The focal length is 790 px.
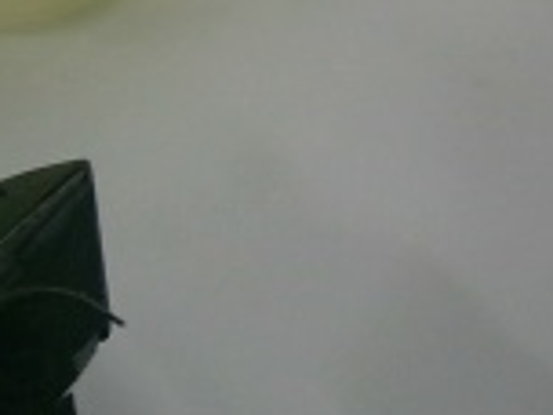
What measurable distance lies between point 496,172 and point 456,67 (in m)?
0.03

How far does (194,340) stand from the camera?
0.479ft

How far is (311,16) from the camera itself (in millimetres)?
171

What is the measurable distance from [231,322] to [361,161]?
0.04 meters

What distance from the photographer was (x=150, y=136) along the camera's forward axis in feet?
0.55

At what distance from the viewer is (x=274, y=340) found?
0.466 feet

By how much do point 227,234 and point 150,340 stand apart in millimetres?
23

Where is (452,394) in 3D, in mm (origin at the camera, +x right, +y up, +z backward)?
(29, -31, -130)

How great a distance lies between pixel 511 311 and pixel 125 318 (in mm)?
69

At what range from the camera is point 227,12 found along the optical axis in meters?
0.18

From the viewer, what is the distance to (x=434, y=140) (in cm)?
15.1

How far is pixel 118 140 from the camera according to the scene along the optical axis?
0.17m

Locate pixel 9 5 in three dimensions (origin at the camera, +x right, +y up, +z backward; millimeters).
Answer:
(-62, 48, -195)

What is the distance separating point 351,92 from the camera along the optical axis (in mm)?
160

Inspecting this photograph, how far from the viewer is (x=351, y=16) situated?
16.9 centimetres

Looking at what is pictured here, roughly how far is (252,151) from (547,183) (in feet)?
0.19

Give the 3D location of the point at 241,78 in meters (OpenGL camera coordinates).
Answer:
(-0.007, 0.027, -0.168)
